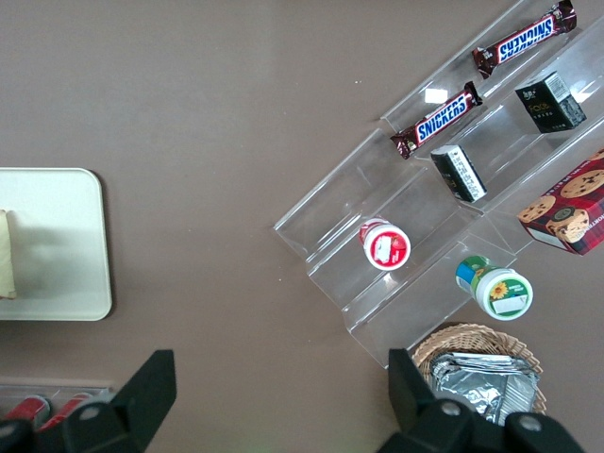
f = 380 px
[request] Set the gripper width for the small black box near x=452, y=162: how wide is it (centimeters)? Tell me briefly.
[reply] About 3.8 cm, judging by the image.
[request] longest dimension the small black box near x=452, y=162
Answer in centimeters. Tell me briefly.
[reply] 7.5 cm.
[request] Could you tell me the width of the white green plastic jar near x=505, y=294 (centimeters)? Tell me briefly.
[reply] About 4.7 cm.
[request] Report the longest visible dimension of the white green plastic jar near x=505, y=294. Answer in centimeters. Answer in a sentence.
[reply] It comes to about 8.0 cm.
